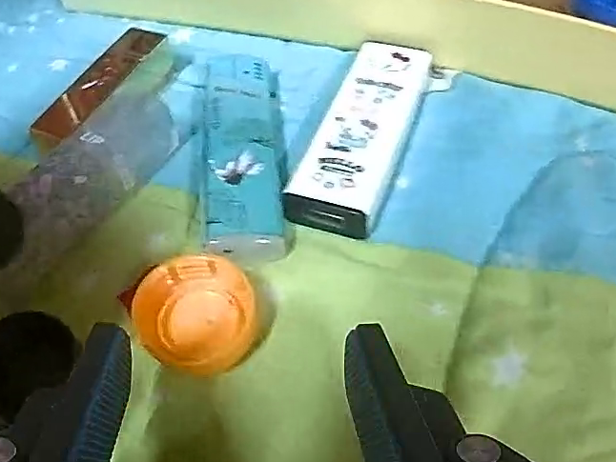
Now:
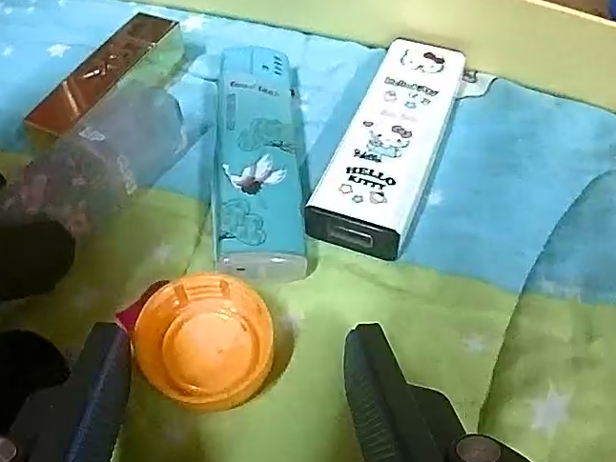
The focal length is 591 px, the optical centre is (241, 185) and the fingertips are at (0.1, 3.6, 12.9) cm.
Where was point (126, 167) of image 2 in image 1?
[123, 165]
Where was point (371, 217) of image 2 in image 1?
[341, 201]
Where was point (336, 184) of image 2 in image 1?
[310, 173]
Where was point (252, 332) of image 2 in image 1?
[237, 306]
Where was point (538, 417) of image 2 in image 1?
[498, 374]
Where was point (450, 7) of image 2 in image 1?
[417, 10]
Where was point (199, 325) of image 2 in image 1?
[191, 300]
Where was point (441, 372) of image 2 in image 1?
[408, 336]
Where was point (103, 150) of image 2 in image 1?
[101, 151]
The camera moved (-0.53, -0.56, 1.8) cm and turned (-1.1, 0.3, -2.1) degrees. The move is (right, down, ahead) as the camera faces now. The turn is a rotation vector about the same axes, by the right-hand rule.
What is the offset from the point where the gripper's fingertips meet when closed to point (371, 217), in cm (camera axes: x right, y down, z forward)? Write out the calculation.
Same point in image 1: (341, 201)
Lens distortion: small
With the camera's turn undone = (341, 201) rotated by (1.1, -0.3, 2.1) degrees = (337, 193)
Shift in x = 337 - 371 = -34 px
Pixels from centre = 337 - 241 = 96 px
Depth = (focal length · move right - pixels from centre · move ahead) / shift = (591 · (-0.53) - 96 · 1.8) / (-34) = (-313.23 - 172.8) / (-34) = -486.03 / (-34) = 14.3 cm
Right of the camera = (x - centre x) · depth / focal length = (371 - 241) · 14.3 / 591 = 3.1 cm
Down from the camera = (y - centre y) · depth / focal length = (217 - 185) · 14.3 / 591 = 0.8 cm
Offset = (right, down, depth) - fingertips = (3.1, 0.8, 14.3) - (0.1, 3.6, 12.9) = (3.0, -2.8, 1.4) cm
Would the fingertips close on that exact spot? no
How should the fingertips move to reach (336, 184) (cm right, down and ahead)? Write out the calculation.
Same point in image 1: (310, 173)
Lens distortion: small
With the camera's turn undone = (310, 173) rotated by (1.1, -0.3, 2.1) degrees = (308, 164)
Shift in x = 308 - 336 = -28 px
Pixels from centre = 308 - 241 = 67 px
Depth = (focal length · move right - pixels from centre · move ahead) / shift = (591 · (-0.53) - 67 · 1.8) / (-28) = (-313.23 - 120.6) / (-28) = -433.83 / (-28) = 15.5 cm
Right of the camera = (x - centre x) · depth / focal length = (336 - 241) · 15.5 / 591 = 2.5 cm
Down from the camera = (y - centre y) · depth / focal length = (184 - 185) · 15.5 / 591 = 0.0 cm
Offset = (right, down, depth) - fingertips = (2.5, 0.0, 15.5) - (0.1, 3.6, 12.9) = (2.4, -3.6, 2.6) cm
Would the fingertips close on that exact spot? no
